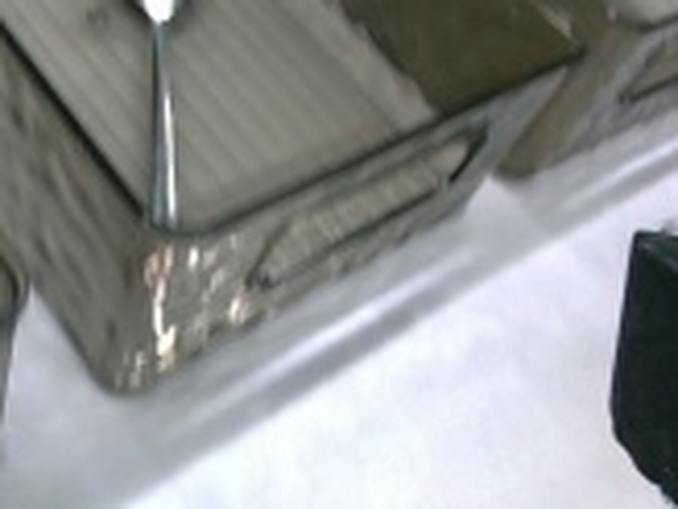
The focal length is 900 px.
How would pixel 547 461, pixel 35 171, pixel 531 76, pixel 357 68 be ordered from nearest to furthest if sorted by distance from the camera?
pixel 35 171, pixel 531 76, pixel 547 461, pixel 357 68

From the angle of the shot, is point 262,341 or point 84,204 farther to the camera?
point 262,341

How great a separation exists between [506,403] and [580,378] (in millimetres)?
31

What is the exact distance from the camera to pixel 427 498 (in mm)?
250

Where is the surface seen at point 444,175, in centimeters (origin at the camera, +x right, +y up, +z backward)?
(3.0, 2.4, -27.2)

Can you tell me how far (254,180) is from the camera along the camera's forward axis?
0.292m

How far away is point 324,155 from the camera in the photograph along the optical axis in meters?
0.309

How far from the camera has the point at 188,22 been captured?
12.83 inches

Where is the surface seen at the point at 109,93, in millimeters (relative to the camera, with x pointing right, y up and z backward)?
(-77, 54, -293)

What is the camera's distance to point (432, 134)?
225 mm

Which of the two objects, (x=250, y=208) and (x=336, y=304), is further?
(x=336, y=304)

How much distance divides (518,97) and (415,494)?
0.366 feet

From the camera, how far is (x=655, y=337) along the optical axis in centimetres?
9.6

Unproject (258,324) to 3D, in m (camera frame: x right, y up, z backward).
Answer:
(-0.024, -0.020, -0.260)

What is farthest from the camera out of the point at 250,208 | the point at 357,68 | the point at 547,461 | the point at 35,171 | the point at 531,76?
the point at 357,68

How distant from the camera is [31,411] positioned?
0.223m

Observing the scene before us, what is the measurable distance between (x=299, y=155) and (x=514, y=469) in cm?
12.1

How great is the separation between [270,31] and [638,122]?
0.501 ft

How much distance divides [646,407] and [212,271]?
0.121 metres

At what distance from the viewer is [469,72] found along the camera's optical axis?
0.304 m

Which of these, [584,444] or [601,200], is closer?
[584,444]

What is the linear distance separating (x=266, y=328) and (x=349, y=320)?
0.088 ft

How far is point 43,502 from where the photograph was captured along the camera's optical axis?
21.2 cm
